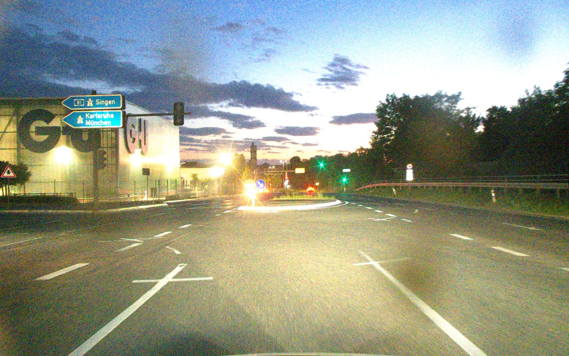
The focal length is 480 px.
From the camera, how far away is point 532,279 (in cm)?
774

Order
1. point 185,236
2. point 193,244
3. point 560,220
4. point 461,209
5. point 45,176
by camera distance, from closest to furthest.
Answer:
point 193,244 → point 185,236 → point 560,220 → point 461,209 → point 45,176

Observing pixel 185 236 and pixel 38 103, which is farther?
pixel 38 103

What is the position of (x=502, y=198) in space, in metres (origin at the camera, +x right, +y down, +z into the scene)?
(13.52, 1.43, 30.35)

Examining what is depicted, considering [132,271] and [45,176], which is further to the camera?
[45,176]

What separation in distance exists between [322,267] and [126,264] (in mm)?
3695

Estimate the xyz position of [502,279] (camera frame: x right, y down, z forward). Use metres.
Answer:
(3.45, 1.61, 7.73)

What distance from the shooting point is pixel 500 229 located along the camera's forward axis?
53.3 ft

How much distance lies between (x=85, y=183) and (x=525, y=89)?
1882 inches

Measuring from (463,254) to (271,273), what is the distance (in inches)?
187

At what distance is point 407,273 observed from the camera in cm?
839

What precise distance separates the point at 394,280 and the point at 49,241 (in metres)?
10.6

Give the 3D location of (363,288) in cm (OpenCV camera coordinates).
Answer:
(109, 159, 705)

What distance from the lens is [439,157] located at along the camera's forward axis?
5651cm

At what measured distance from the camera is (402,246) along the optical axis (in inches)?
467

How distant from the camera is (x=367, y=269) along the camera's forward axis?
875 centimetres

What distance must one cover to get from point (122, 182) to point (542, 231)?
51492mm

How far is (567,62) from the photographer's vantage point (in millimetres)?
24530

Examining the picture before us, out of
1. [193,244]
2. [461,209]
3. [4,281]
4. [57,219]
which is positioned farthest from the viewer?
[461,209]

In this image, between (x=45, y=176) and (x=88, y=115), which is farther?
(x=45, y=176)

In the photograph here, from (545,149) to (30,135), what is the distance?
54.2 metres

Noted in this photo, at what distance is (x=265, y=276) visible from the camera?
7926 mm

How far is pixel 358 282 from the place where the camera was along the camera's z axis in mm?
7540
